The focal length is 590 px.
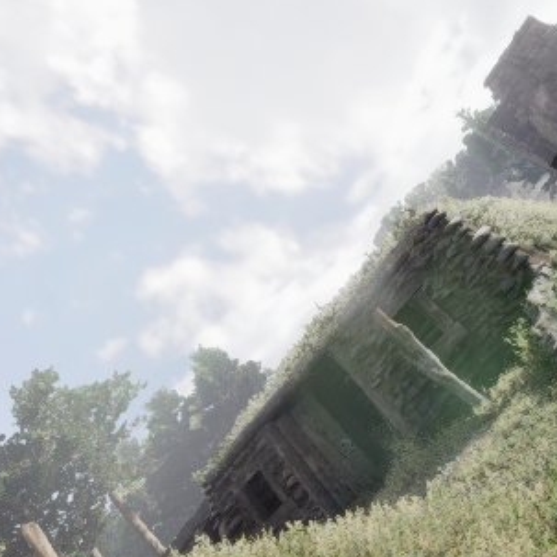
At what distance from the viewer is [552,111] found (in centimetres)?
2387

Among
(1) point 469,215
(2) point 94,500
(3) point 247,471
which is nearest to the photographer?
(1) point 469,215

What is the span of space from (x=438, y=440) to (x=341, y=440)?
321 cm

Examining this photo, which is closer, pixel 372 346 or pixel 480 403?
pixel 480 403

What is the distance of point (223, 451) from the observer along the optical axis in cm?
1465

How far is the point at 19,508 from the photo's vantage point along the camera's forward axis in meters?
28.3

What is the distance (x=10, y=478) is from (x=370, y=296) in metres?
26.0

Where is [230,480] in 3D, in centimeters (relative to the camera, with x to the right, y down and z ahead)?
(-111, 459, 1406)

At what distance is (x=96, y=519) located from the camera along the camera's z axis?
30.5 meters

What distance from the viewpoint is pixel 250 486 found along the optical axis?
48.3ft

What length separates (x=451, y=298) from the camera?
1073cm

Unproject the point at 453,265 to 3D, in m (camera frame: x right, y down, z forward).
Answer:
(3.12, -0.28, 10.64)

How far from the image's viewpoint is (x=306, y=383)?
42.5 ft

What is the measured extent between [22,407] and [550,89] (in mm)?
28309

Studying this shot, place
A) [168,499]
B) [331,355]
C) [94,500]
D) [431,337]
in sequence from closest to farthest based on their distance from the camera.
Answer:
[331,355]
[431,337]
[94,500]
[168,499]

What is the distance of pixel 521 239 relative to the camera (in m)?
10.5

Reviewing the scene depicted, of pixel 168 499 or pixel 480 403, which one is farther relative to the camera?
pixel 168 499

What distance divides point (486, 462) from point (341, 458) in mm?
6113

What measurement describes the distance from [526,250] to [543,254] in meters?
0.33

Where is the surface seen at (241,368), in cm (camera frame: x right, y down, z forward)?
(-344, 808, 5556)

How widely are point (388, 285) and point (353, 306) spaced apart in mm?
842

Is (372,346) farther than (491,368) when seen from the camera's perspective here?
Yes

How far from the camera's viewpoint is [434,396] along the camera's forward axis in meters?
11.1
